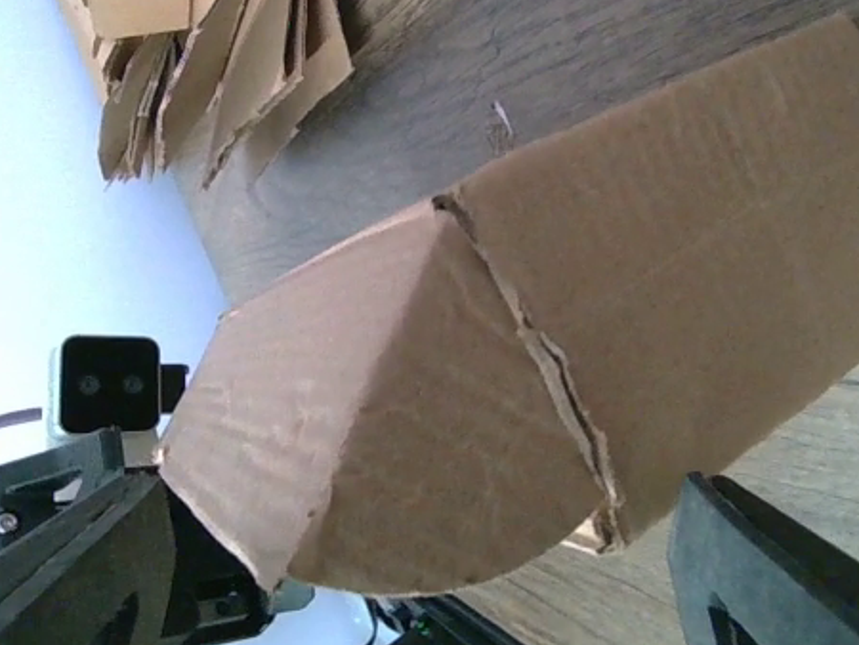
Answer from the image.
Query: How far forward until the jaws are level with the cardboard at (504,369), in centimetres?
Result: 0.5
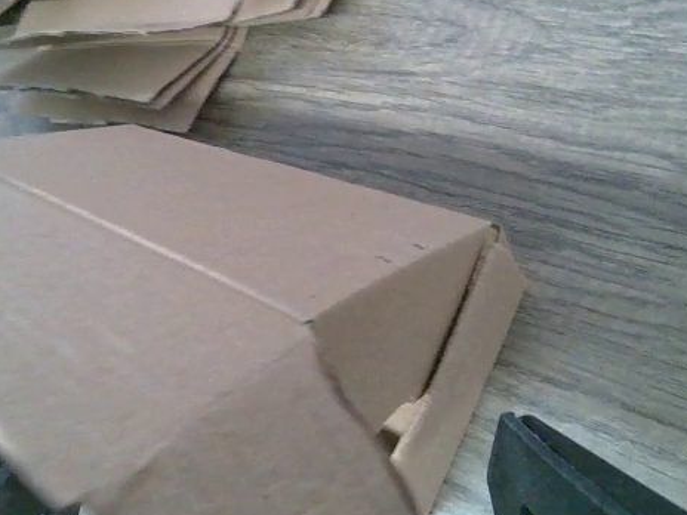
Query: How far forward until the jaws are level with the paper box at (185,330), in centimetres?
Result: 1.3
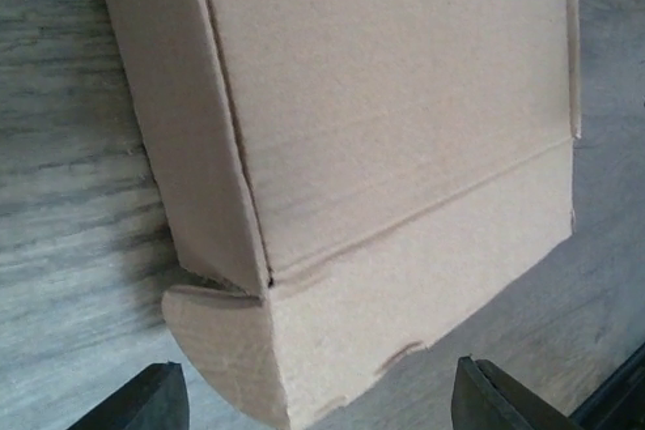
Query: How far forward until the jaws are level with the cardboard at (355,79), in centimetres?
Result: 7.3
